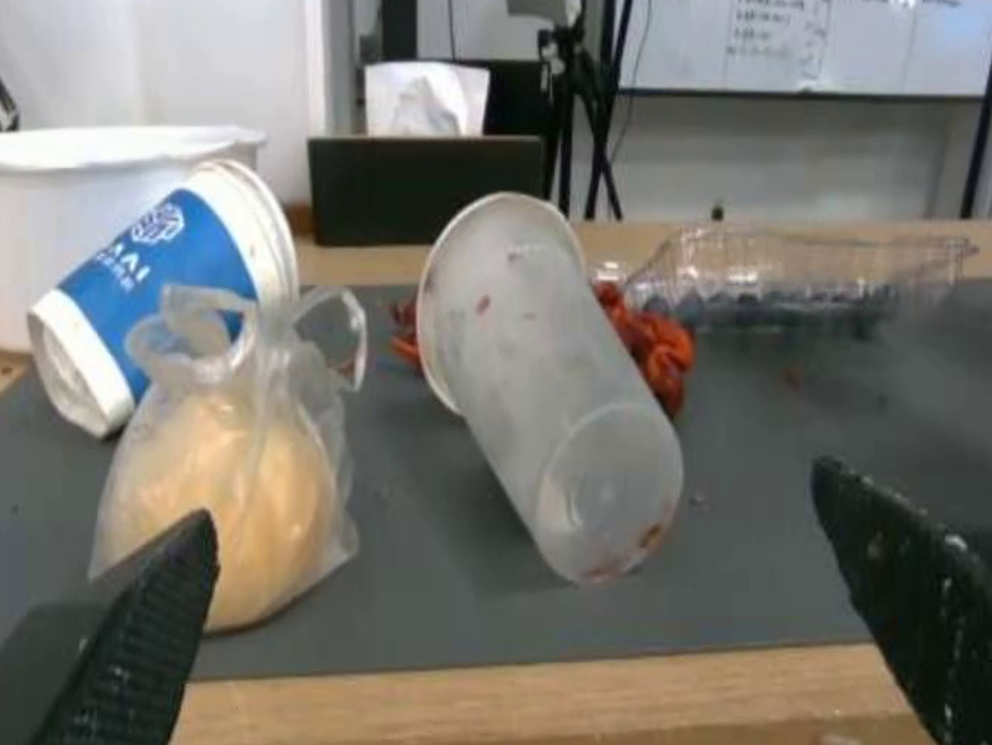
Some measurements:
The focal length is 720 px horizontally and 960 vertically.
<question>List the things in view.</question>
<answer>In view are a blue and white cup, a translucent cup, a clear bag with something pale orange inside, red-orange pieces, a clear plastic container, a white bucket-like container, a dark box with white tissue, a tripod, a whiteboard, a grey mat, a wooden table and two dark gripper jaws.</answer>
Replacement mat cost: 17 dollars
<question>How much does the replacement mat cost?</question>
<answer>The replacement mat costs 17 dollars.</answer>
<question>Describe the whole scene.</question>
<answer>Several pieces of what looks like used food packaging sit on a dark grey mat on a wooden table, including a blue and white paper cup, a translucent cup lying tilted, a tied clear bag and a clear plastic container. Some red-orange food-like pieces lie behind the translucent cup. In the background are a white bucket-like container, a dark box with tissue sticking up, a tripod and a whiteboard.</answer>
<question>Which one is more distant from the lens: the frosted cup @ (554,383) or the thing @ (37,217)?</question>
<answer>The thing @ (37,217).</answer>
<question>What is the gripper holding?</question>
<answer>The gripper isn't holding anything; its two dark jaws are open and apart.</answer>
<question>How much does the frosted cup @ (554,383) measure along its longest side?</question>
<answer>Approx. 14.9cm.</answer>
